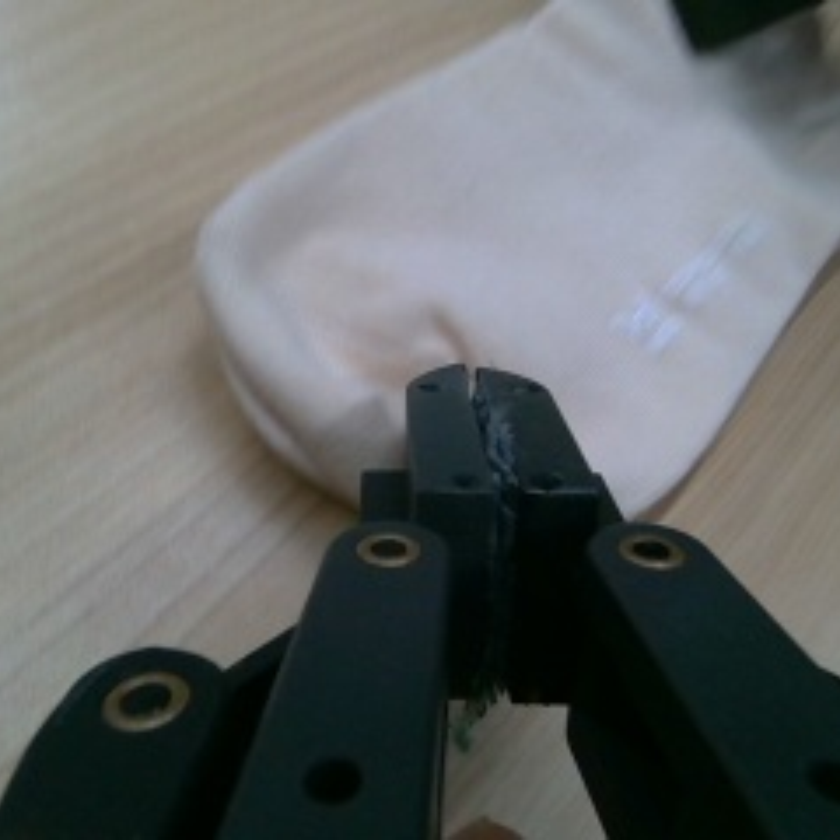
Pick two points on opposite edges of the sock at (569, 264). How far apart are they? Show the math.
Physical size ≈ 8.4 cm
Opposite edges: (415, 84), (713, 432)
Size in the image = √((713 - 415)² + (432 - 84)²) = 458 px
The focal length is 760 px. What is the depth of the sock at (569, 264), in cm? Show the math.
Depth = focal length · physical size / size in the image = 760 · 8.4 / 458 = 13.9 cm
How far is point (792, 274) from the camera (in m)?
0.161
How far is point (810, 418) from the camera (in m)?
0.148
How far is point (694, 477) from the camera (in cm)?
13.2
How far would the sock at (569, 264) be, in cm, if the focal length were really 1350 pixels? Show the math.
Depth = focal length · physical size / size in the image = 1350 · 8.4 / 458 = 24.8 cm
